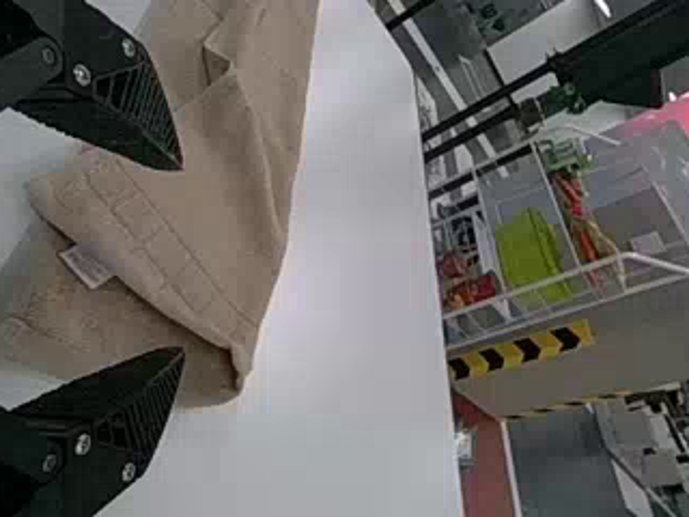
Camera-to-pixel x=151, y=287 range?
11.8 inches
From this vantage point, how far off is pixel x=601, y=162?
84.0 inches
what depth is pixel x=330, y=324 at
18.5 inches
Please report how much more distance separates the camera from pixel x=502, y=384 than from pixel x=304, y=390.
85.3 inches
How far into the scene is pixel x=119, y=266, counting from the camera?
11.2 inches
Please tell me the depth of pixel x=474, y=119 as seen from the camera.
256.4 inches
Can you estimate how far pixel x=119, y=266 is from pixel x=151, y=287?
1.0 inches
